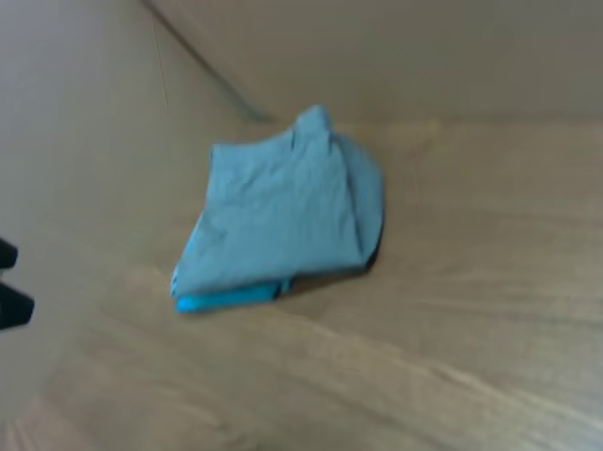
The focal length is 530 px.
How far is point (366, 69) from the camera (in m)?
0.800
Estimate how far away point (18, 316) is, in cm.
27.4
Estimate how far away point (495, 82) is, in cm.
69.5
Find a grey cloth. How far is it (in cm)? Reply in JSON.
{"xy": [290, 223], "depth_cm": 70.1}
